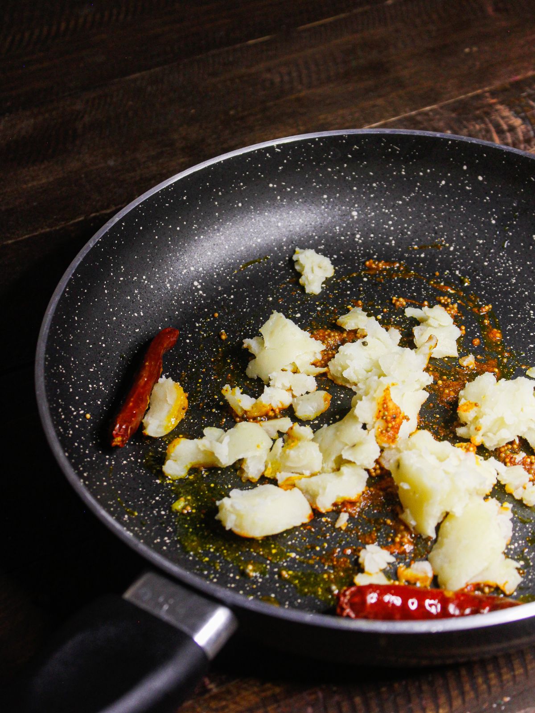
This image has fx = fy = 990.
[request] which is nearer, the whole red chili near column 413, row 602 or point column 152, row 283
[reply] The whole red chili near column 413, row 602 is nearer the lens.
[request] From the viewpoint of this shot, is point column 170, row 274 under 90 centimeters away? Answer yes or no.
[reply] Yes.
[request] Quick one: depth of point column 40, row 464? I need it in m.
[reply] Roughly 0.415 meters.
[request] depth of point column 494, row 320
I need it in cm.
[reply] Looks like 45.5 centimeters.
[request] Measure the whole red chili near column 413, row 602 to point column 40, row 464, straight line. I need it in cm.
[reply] About 16.7 centimeters, straight-line.
